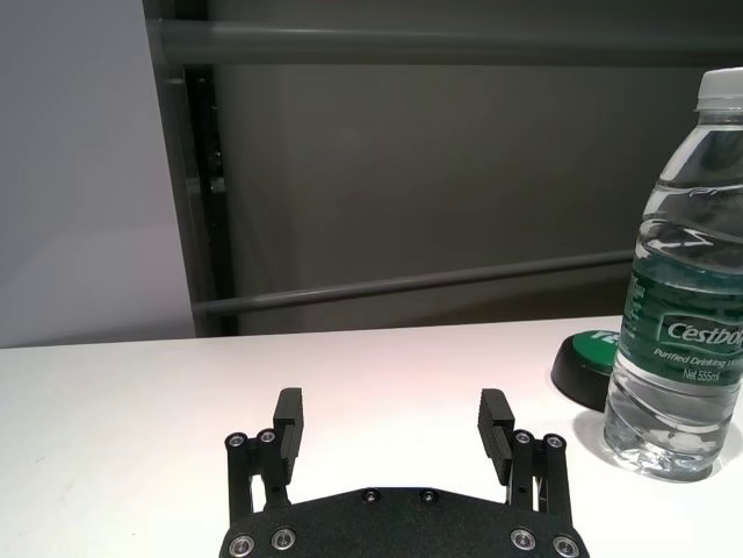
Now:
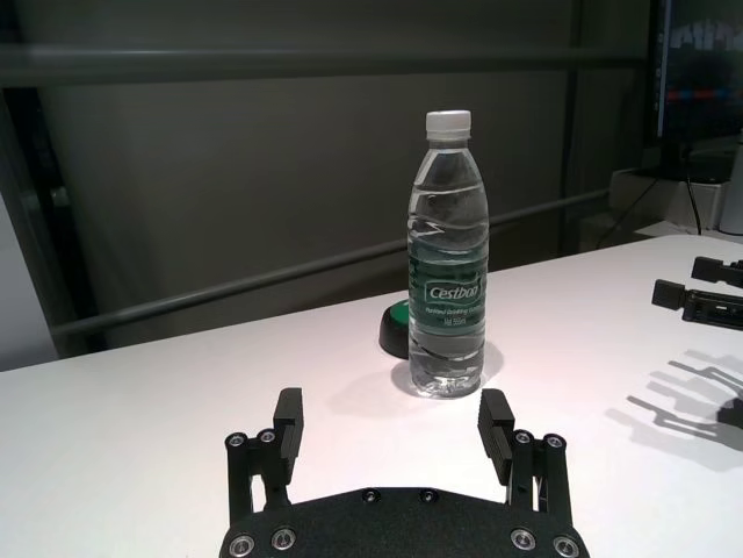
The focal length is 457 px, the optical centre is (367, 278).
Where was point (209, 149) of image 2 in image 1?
[361, 142]
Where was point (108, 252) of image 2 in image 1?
[252, 238]
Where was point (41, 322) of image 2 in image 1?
[185, 298]
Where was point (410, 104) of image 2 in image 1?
[584, 105]
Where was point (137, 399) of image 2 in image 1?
[266, 398]
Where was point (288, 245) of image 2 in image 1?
[427, 251]
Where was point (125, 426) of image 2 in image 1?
[252, 428]
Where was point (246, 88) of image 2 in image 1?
[407, 80]
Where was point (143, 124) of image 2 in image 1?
[301, 113]
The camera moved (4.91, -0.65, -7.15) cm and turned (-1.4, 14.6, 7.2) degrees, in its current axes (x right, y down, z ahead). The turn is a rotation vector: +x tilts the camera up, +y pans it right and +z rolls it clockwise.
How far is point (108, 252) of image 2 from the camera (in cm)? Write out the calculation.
Match in image 1: (252, 238)
Lens distortion: small
With the camera's turn undone = (252, 238) rotated by (1.4, -14.6, -7.2) degrees = (111, 246)
Parallax in y = 246 - 252 = -6 px, too small to triangulate
Depth by eye ~ 82.6 cm
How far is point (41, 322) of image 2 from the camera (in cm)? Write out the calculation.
Match in image 1: (185, 298)
Lens distortion: small
With the camera's turn undone = (185, 298) rotated by (1.4, -14.6, -7.2) degrees = (36, 323)
Parallax in x = 36 - 41 = -5 px, too small to triangulate
Depth by eye ~ 48.2 cm
